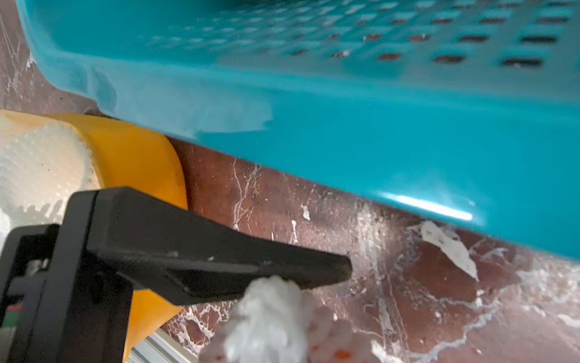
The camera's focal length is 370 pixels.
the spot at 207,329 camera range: 30.0 centimeters
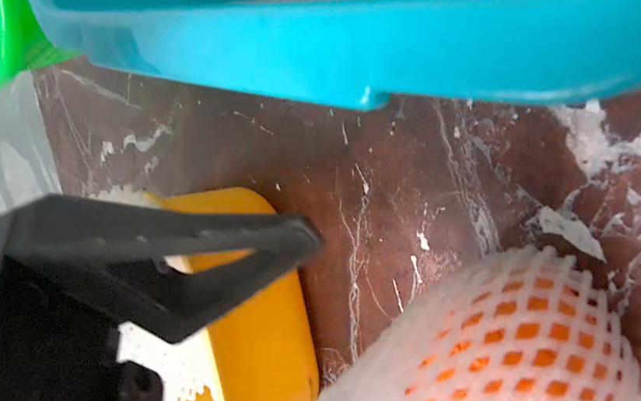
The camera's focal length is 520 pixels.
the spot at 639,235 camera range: 15.0 centimeters
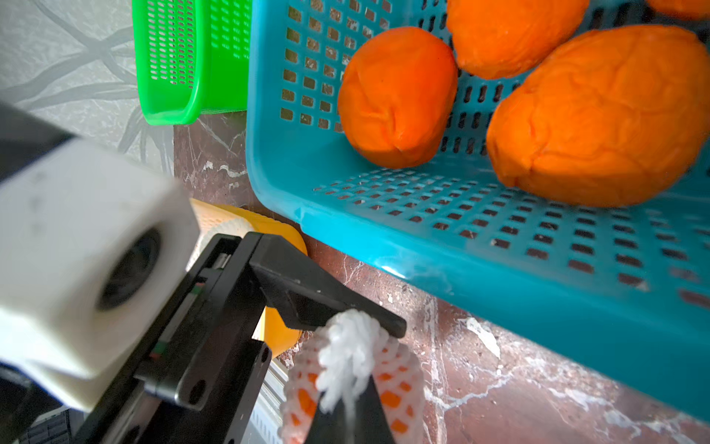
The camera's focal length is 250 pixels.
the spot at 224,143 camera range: 41.5 centimeters
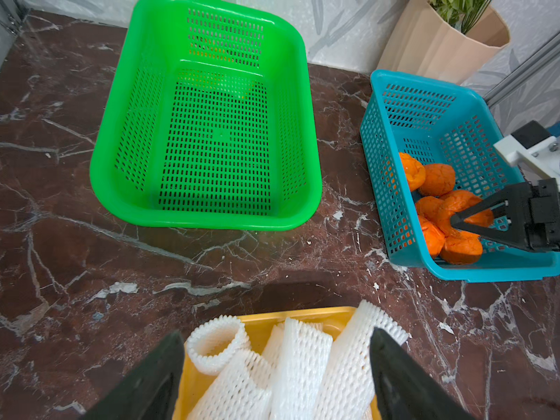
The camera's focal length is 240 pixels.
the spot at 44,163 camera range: 32.2 centimeters
